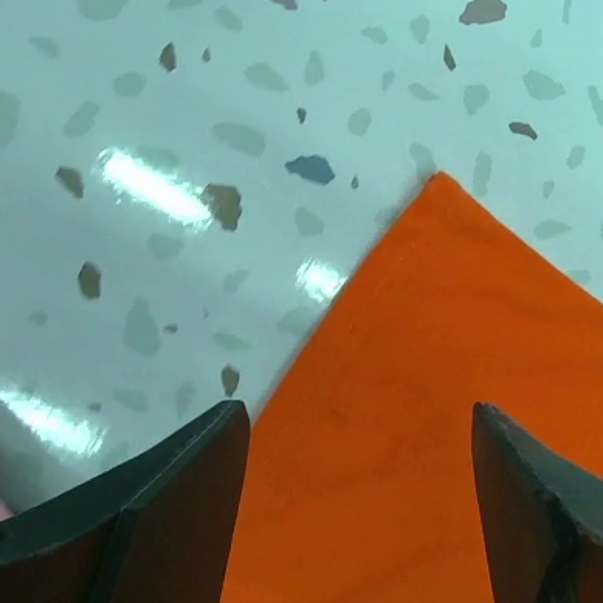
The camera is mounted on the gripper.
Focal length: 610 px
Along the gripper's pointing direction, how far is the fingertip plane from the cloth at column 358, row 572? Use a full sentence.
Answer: Only counting the approach direction, the cloth at column 358, row 572 is forward of the fingertip plane by 1.0 cm.
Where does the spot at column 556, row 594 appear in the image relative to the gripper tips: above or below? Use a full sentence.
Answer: In the image, the spot at column 556, row 594 is below the gripper tips.
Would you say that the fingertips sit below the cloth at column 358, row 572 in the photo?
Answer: No.
